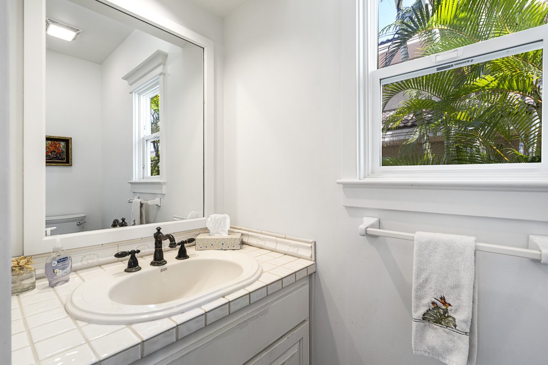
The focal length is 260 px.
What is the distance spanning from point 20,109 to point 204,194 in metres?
0.88

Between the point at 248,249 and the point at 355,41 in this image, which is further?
the point at 248,249

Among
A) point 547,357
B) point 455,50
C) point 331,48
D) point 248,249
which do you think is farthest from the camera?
point 248,249

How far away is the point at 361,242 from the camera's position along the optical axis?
110cm

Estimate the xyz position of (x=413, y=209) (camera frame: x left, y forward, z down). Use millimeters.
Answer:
(-524, 968, 102)

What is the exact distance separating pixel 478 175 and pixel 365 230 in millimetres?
422

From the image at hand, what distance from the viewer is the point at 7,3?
0.25 m

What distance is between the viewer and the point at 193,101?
5.12ft

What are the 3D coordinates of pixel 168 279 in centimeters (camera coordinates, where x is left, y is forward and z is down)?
(48, 117, 44)

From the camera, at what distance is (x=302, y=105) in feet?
4.23

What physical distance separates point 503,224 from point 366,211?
434mm

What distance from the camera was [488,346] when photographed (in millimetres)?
851

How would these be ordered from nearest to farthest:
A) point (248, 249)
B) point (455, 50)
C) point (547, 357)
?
point (547, 357)
point (455, 50)
point (248, 249)

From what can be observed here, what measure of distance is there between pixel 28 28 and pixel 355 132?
1341 mm

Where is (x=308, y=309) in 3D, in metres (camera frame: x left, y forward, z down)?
(-0.16, 1.23, 0.60)

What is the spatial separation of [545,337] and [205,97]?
1784 millimetres

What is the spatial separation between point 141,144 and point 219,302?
940 millimetres

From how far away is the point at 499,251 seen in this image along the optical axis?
74 cm

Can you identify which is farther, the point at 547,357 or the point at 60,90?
the point at 60,90

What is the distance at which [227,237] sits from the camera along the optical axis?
143 cm

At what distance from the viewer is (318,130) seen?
123 cm

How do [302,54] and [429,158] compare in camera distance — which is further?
[302,54]

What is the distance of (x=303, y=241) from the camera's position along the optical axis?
1.29 metres
